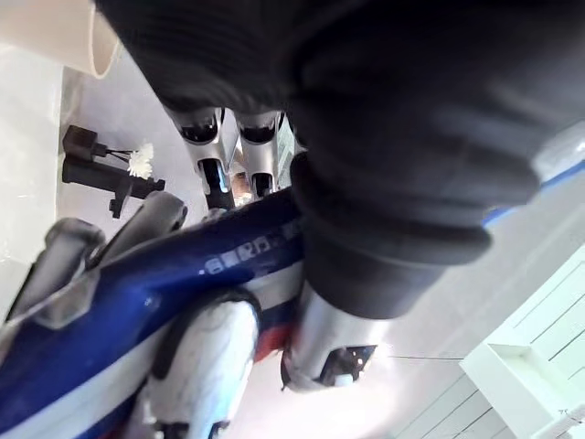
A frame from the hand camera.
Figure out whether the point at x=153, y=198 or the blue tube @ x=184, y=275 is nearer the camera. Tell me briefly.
It's the blue tube @ x=184, y=275.
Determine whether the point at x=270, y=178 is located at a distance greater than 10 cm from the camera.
yes
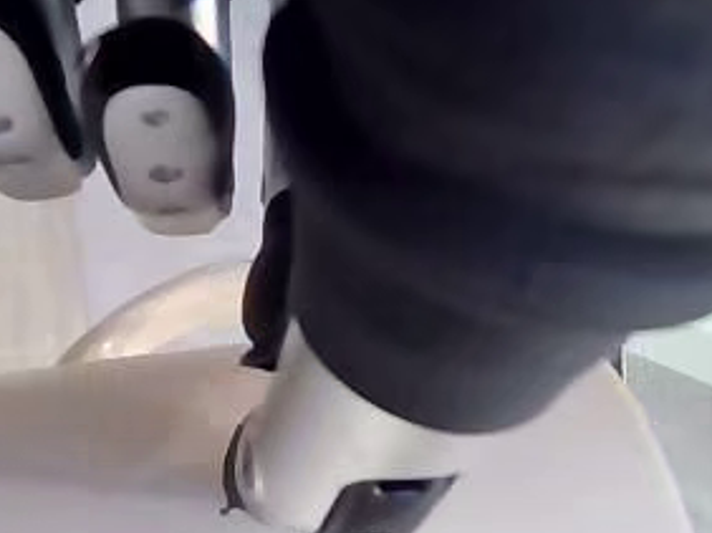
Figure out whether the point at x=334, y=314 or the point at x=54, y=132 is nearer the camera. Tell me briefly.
It's the point at x=334, y=314.
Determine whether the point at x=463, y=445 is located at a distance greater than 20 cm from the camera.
no
